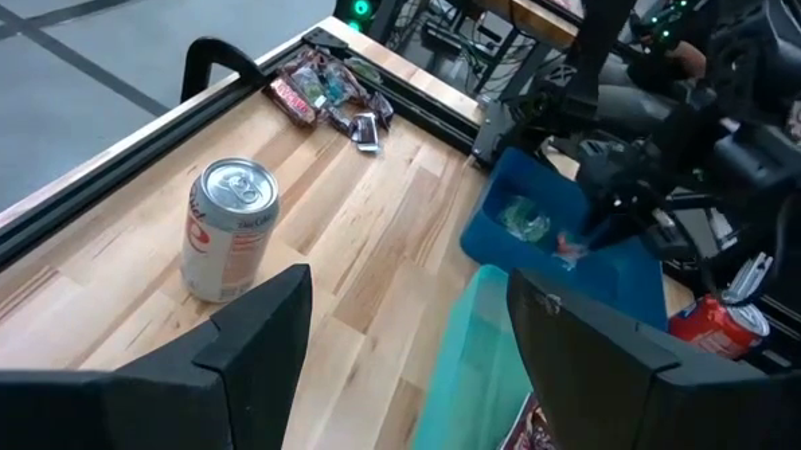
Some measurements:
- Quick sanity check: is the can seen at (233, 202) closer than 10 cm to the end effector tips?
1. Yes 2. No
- 2
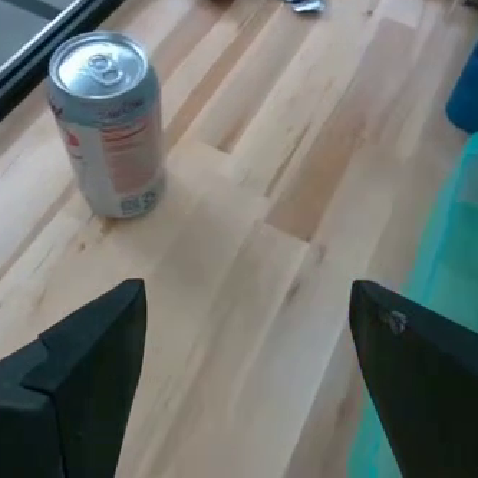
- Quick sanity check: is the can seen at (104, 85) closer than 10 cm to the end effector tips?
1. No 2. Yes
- 1
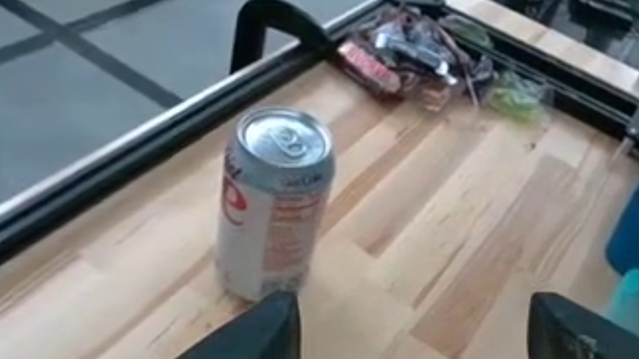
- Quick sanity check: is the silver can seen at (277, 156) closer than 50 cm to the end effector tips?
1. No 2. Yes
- 2
